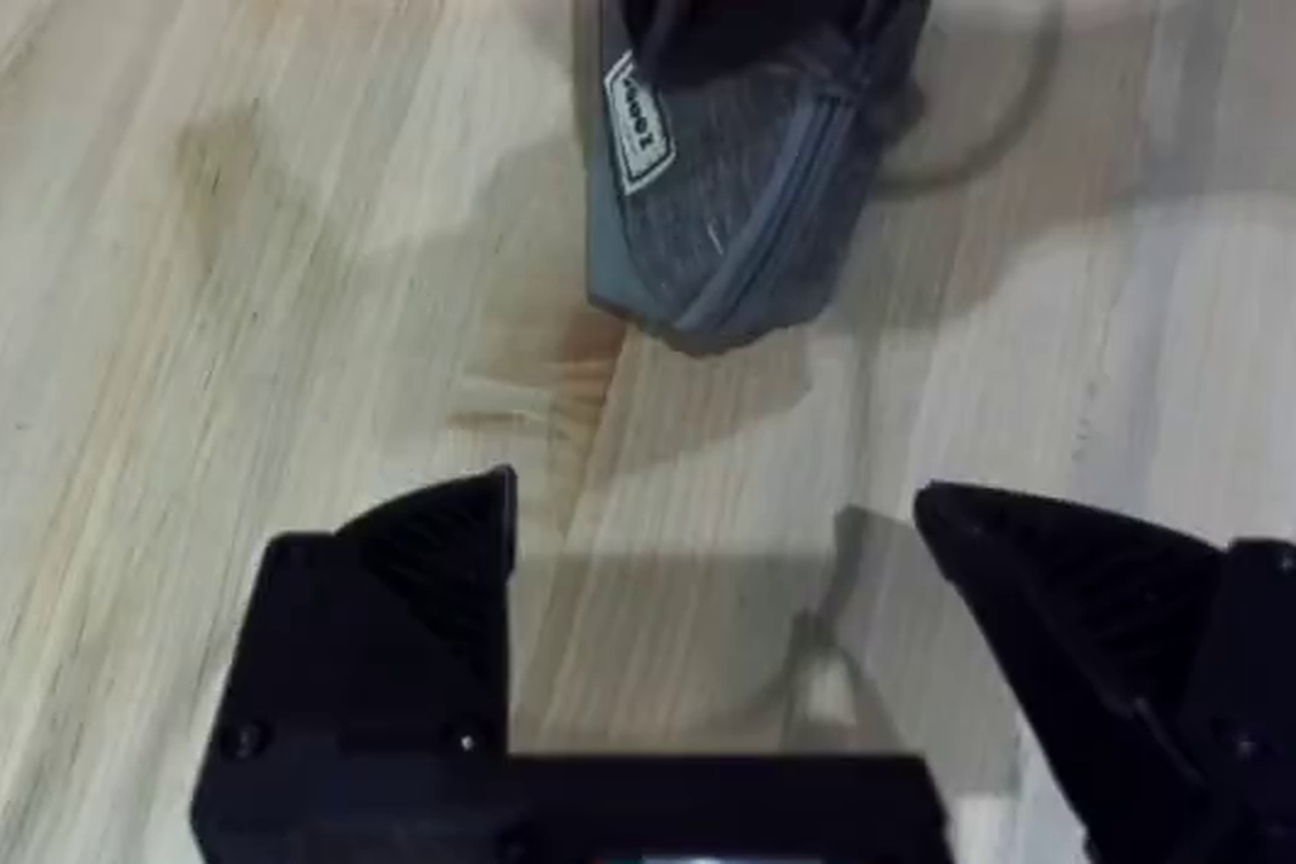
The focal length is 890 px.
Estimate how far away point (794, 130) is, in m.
0.207
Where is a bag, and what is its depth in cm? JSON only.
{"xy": [721, 206], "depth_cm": 22.3}
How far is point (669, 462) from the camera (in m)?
0.274
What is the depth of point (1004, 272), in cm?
27.9
